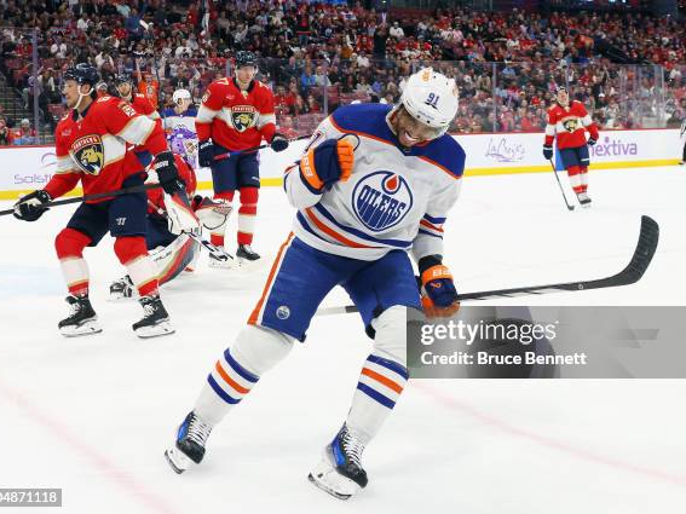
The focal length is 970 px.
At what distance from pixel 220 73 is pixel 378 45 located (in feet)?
19.7

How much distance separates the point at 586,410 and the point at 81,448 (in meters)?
1.72

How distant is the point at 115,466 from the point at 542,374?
1.77 metres

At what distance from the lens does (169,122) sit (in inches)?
425

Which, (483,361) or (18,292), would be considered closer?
(483,361)

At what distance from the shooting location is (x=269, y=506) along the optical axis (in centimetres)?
253

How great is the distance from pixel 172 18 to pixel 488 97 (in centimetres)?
501

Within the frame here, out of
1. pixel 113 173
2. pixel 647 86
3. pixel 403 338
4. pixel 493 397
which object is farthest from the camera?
pixel 647 86

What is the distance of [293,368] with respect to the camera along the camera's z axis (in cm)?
394

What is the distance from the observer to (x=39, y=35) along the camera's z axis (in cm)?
1103

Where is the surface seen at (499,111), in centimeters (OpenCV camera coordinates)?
(235, -218, 1454)

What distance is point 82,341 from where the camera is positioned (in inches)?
173

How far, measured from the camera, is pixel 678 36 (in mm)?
23228

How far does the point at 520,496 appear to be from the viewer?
263cm

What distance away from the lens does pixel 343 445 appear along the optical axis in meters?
2.62

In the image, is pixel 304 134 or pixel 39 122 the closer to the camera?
pixel 39 122

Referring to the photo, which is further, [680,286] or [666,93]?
[666,93]

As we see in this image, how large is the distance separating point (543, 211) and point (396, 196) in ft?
23.9

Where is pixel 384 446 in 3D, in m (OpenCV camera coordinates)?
(0.13, 0.59, 3.02)

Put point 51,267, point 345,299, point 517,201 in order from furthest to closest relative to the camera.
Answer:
1. point 517,201
2. point 51,267
3. point 345,299

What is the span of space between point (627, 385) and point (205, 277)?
3012 millimetres

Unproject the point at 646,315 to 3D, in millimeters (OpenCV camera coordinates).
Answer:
(1579, 302, 5032)

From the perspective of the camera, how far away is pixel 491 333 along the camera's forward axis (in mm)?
4045
